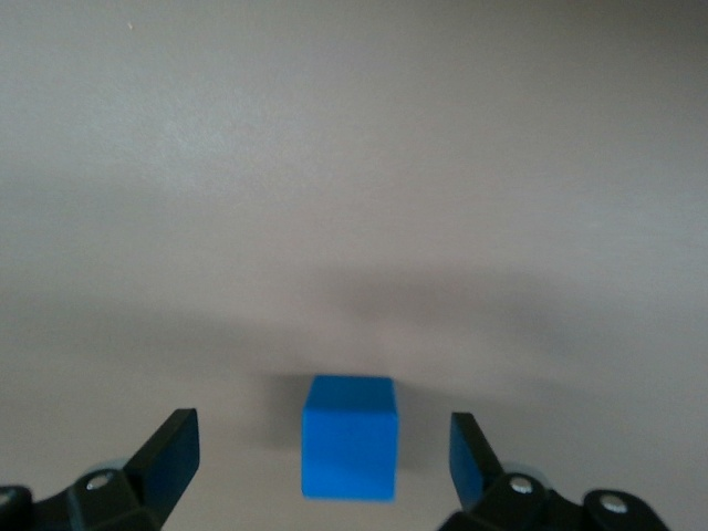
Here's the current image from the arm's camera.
> Width of the blue block at column 349, row 438 please. I need it in millimetres.
50 mm
